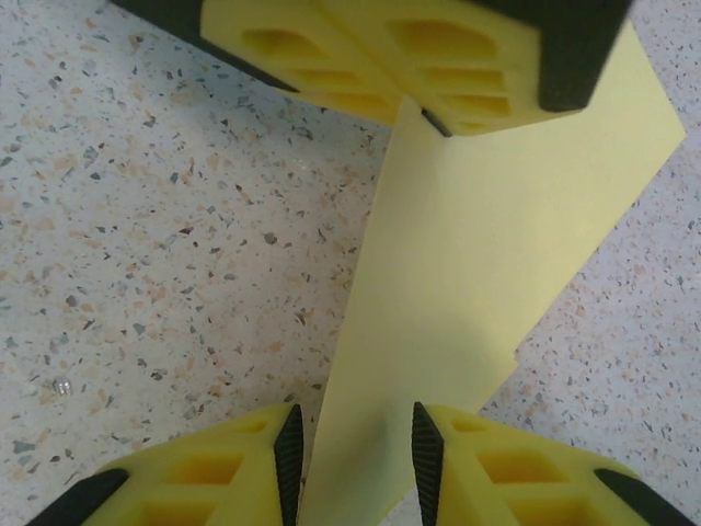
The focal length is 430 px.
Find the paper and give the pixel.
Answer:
(482, 252)

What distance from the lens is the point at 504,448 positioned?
6.9cm

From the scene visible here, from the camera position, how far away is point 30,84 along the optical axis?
10.9 centimetres

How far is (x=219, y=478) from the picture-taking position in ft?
0.23

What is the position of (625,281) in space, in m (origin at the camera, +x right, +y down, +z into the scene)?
(0.114, 0.006, 0.176)

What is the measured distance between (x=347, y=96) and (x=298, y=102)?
0.220ft

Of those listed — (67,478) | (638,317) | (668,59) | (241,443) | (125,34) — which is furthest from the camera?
(668,59)

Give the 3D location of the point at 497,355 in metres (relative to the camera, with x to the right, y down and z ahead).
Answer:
(0.047, 0.028, 0.138)

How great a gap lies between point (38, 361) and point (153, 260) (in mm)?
34

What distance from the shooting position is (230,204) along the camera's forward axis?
0.12 m

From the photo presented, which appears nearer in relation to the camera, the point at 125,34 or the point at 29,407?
the point at 29,407

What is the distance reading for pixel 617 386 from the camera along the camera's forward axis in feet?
0.53

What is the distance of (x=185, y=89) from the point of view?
0.408 feet

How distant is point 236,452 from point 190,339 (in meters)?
0.05

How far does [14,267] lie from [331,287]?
0.08 meters

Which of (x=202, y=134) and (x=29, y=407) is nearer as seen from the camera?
(x=29, y=407)

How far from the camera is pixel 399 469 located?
0.396 feet

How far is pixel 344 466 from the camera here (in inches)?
4.43
